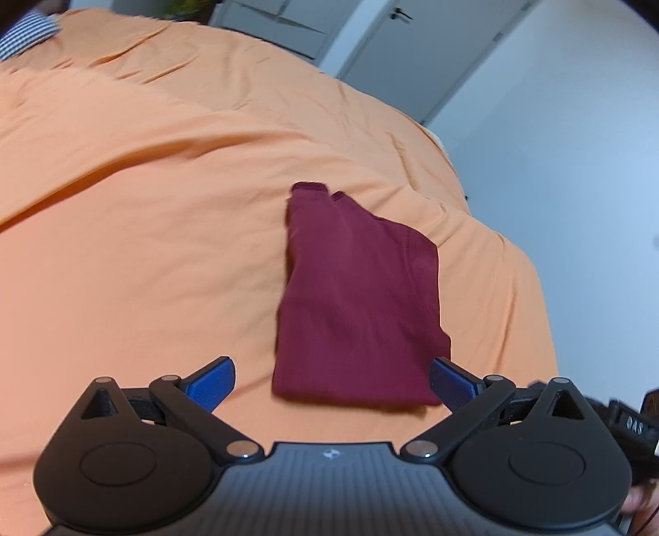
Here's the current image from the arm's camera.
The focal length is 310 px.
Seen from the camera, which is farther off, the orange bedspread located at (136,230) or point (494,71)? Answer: Point (494,71).
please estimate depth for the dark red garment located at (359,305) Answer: 0.304 m.
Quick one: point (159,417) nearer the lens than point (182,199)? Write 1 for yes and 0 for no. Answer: 1
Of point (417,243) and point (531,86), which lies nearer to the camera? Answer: Point (417,243).
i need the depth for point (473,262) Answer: 0.505 m.
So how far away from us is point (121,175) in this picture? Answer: 0.253 m.
